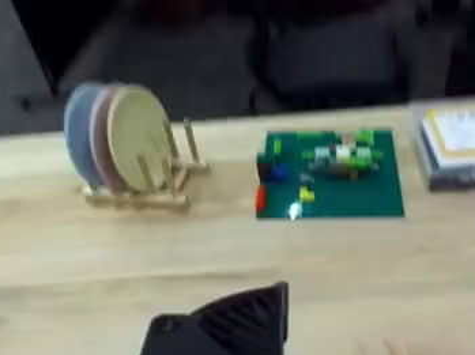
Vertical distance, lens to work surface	37.7 cm.
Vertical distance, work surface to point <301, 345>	0.0 cm.
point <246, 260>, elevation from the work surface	0.0 cm.
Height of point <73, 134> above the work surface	8.7 cm.
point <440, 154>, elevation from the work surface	3.4 cm.
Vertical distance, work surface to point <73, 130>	8.9 cm.
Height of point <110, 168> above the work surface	5.6 cm.
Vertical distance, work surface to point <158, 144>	2.8 cm.
